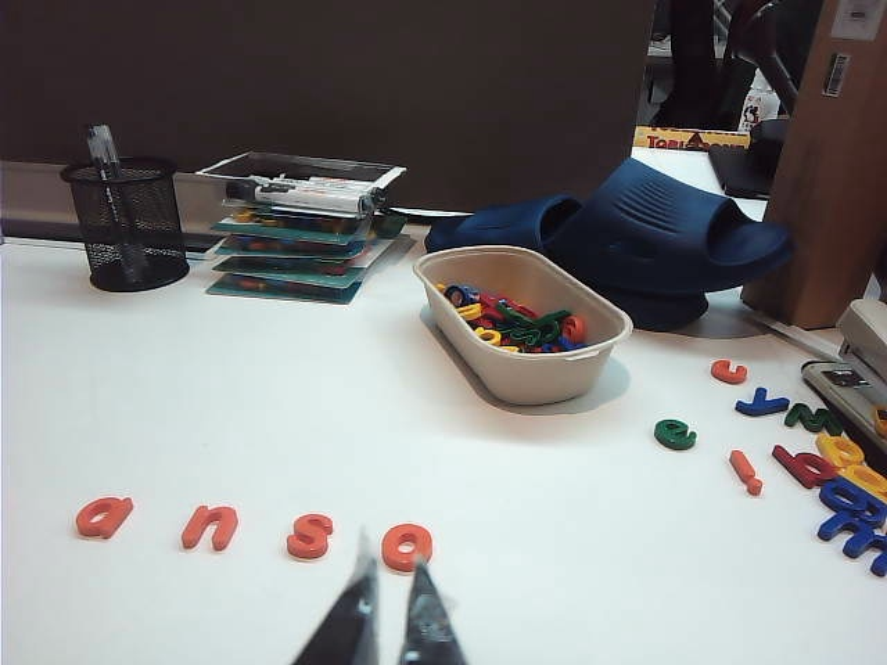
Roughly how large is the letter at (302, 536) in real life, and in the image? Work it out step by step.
Actual span ≈ 1.8 cm
Opposite edges: (288, 536), (326, 536)
Span in the image = 326 − 288 = 38 px
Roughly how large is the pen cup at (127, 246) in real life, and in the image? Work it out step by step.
Actual span ≈ 9.8 cm
Opposite edges: (119, 177), (133, 289)
Span in the image = √((133 − 119)² + (289 − 177)²) = 113 px
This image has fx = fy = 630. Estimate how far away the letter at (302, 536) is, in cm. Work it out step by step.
Depth = focal length × actual span / span in the image = 630 × 1.8 / 38 = 29.8 cm
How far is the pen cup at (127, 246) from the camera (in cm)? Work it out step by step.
Depth = focal length × actual span / span in the image = 630 × 9.8 / 113 = 54.6 cm
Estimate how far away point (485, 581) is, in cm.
29.0
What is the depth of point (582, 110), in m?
0.648
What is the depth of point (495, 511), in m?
0.329
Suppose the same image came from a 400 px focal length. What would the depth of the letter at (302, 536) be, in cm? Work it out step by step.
Depth = focal length × actual span / span in the image = 400 × 1.8 / 38 = 18.9 cm
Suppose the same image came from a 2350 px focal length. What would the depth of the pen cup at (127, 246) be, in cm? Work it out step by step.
Depth = focal length × actual span / span in the image = 2350 × 9.8 / 113 = 203.8 cm
